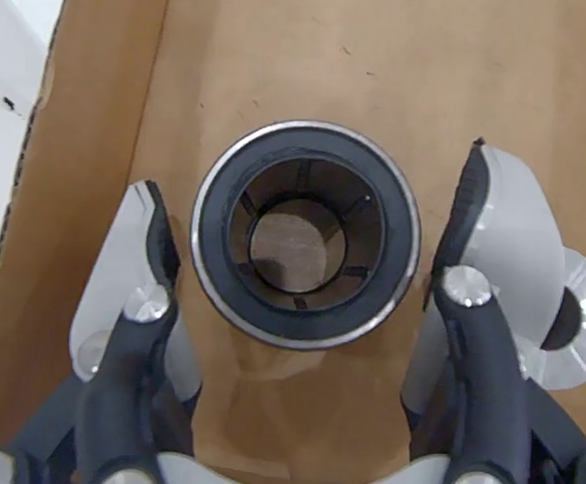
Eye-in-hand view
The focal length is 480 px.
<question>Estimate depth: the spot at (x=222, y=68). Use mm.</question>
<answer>approximately 181 mm</answer>
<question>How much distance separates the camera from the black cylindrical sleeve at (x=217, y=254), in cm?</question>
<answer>approximately 10.6 cm</answer>
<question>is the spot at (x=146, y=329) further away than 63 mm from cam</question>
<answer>yes</answer>
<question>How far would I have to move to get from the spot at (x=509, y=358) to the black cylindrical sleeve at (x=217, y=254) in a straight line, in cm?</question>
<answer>approximately 6.1 cm</answer>
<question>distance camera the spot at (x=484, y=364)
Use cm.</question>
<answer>approximately 7.6 cm</answer>
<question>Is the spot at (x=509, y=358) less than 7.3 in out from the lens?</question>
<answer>yes</answer>
